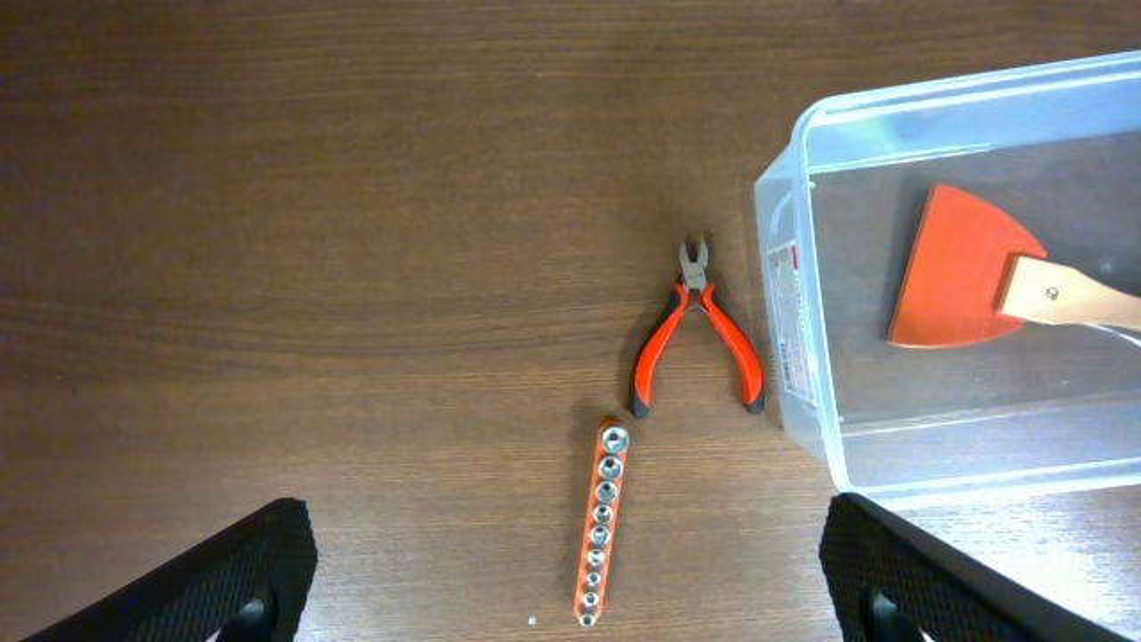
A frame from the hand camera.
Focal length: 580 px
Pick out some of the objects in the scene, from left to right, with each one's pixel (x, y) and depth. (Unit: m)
orange socket rail: [612, 441], 0.344 m
red pliers: [692, 286], 0.346 m
orange scraper: [974, 275], 0.346 m
clear plastic box: [1036, 409], 0.353 m

